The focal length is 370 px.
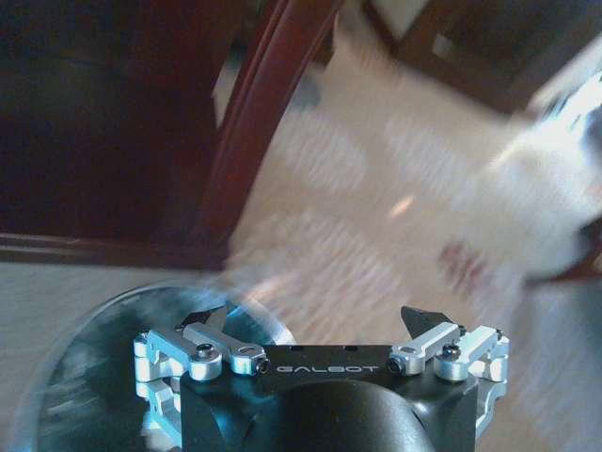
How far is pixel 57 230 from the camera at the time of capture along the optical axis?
0.54 m

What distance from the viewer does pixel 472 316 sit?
0.94 m

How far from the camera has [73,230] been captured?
1.789ft
